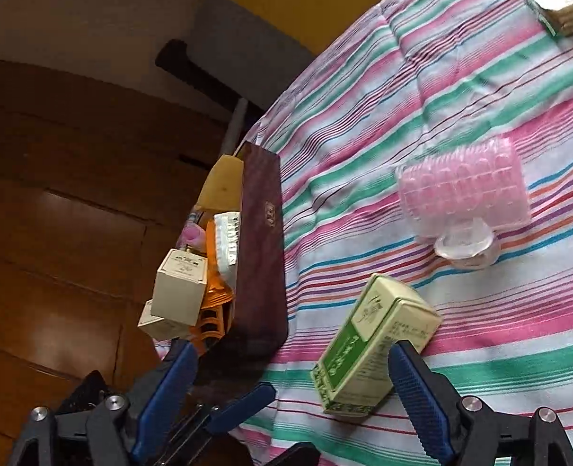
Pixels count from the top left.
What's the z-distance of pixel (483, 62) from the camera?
Roughly 144 mm.
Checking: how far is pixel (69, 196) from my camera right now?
I'd estimate 1072 mm.
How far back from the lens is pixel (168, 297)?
Pixel (168, 297) sits about 271 mm away.
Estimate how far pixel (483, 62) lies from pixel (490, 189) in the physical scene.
The distance is about 125 mm.
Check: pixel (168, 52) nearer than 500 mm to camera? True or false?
False.
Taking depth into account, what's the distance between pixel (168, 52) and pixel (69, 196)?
About 807 mm, straight-line.
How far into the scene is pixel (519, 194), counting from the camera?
That's 92 mm.
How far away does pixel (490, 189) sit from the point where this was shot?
100 mm from the camera.
